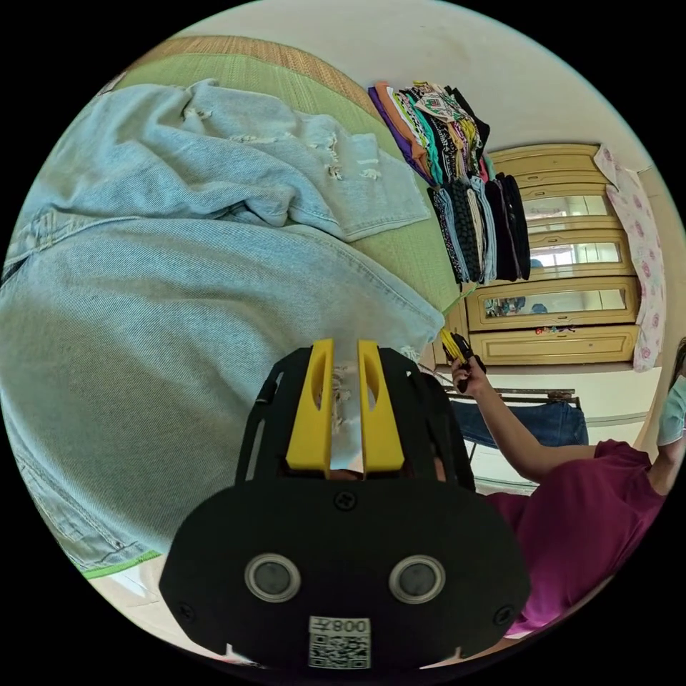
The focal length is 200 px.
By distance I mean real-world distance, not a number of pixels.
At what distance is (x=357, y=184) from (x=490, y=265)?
848mm

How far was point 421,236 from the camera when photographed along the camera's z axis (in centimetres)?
61.7

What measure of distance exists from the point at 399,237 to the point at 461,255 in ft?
1.970

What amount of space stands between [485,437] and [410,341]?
120.9 cm

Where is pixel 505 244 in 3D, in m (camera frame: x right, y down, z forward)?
(0.787, -0.521, 0.725)

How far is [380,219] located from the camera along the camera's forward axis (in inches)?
16.84

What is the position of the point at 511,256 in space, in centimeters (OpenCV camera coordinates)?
(81.7, -46.2, 73.2)

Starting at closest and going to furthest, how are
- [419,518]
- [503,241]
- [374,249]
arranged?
[419,518] → [374,249] → [503,241]

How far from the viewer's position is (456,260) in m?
0.884

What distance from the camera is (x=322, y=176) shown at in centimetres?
29.9

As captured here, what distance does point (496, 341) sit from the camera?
6.457 ft

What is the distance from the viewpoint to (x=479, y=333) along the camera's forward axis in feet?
6.806

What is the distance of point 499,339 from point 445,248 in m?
1.703

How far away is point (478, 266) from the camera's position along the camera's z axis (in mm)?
839

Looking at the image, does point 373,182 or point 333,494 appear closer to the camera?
point 333,494

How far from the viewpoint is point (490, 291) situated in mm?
1881

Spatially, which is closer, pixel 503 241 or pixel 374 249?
pixel 374 249

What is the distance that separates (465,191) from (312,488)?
119.2 cm

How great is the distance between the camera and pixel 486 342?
2.064 meters

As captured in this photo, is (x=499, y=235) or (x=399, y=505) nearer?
(x=399, y=505)

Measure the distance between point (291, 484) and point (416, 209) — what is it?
859 millimetres

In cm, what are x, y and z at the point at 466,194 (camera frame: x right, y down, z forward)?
(58.3, -75.8, 69.6)

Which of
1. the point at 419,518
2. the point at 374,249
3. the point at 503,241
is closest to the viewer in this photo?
the point at 419,518
